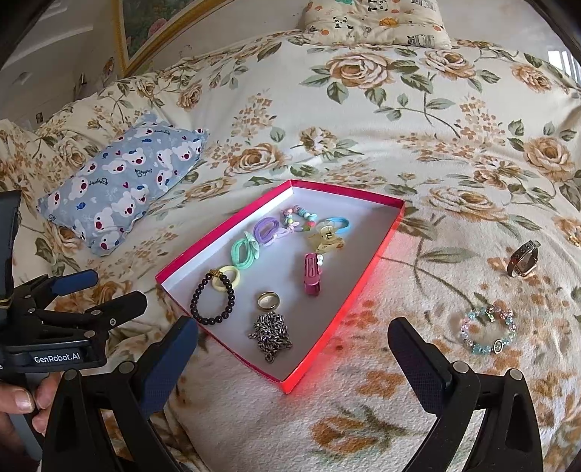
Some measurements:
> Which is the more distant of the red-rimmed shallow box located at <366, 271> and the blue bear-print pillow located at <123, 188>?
blue bear-print pillow
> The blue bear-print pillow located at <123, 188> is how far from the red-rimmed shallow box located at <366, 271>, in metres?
0.634
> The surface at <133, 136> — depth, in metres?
0.581
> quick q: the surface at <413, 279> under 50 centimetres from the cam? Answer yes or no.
Yes
